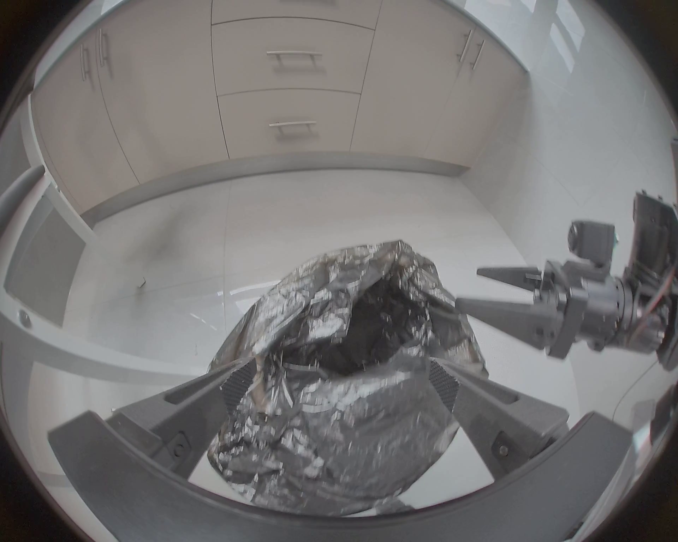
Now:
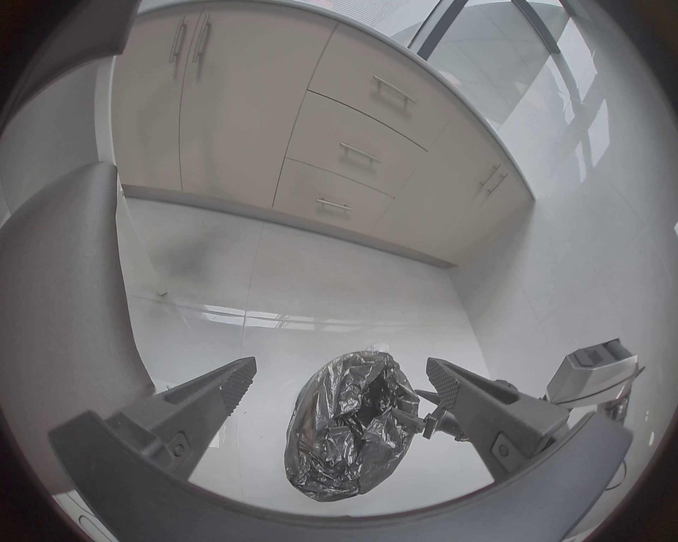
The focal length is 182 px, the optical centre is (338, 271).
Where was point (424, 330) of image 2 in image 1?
[452, 242]
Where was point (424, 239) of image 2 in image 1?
[419, 138]
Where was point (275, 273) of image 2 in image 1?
[251, 221]
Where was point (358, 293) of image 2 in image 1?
[357, 215]
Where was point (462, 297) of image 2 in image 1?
[485, 202]
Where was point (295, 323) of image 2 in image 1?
[284, 266]
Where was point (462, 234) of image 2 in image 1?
[461, 125]
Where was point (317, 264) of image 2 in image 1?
[300, 198]
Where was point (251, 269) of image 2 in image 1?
[225, 226]
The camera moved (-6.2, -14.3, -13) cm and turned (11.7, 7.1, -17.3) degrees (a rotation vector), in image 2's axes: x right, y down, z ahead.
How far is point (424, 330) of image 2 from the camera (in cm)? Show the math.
In image 1: (452, 242)
Lens distortion: too large to triangulate
Depth ≈ 80.6 cm
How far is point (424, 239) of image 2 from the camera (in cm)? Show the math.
In image 1: (419, 138)
Lens distortion: too large to triangulate
Depth ≈ 92.3 cm
